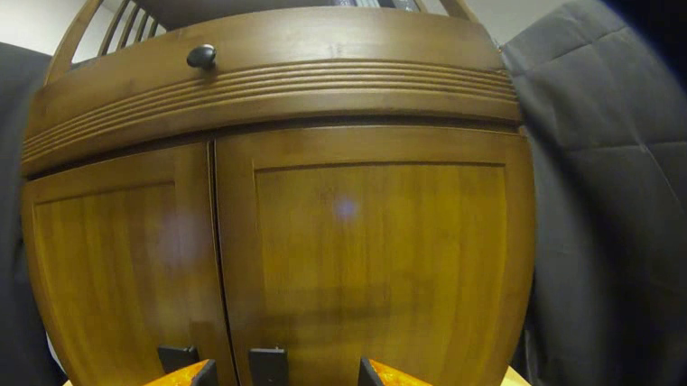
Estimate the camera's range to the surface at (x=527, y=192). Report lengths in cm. 22.0 cm
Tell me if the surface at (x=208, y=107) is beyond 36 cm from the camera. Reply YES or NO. NO
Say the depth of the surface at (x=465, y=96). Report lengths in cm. 22.8 cm
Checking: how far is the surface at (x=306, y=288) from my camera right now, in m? 0.204 m
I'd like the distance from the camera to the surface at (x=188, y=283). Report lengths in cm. 19.9 cm
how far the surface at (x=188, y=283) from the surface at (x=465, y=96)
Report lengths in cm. 29.7 cm
